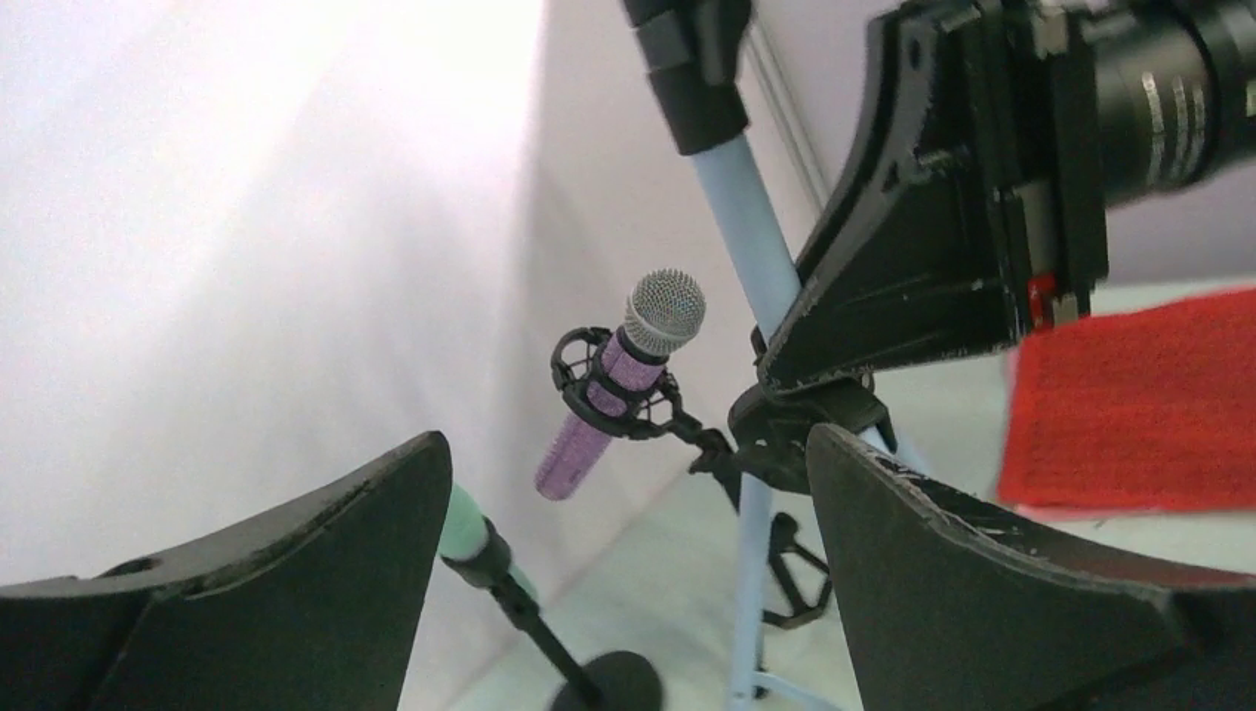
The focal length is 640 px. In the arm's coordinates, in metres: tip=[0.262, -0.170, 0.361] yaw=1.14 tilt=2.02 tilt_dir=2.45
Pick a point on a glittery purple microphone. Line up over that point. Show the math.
Glittery purple microphone: at (665, 311)
Where the gripper would land: below the image
Gap right in the image ≈ -0.001 m
Gap up in the image ≈ 0.240 m
Image right, in the arm's axes = (cos(yaw), sin(yaw)) = (cos(1.14), sin(1.14)) = (0.418, 0.909)
Image up, in the arm's axes = (-sin(yaw), cos(yaw)) = (-0.909, 0.418)
Move = gap right × image right + gap up × image up = -0.001 × (0.418, 0.909) + 0.240 × (-0.909, 0.418) = (-0.219, 0.099) m
Target = tip + move = (0.262, -0.170) + (-0.219, 0.099) = (0.043, -0.071) m
Distance to move = √((-0.219)² + 0.099²) = 0.240 m
Already lined up (within 0.02 m)? 0.240 ≥ 0.02, so no
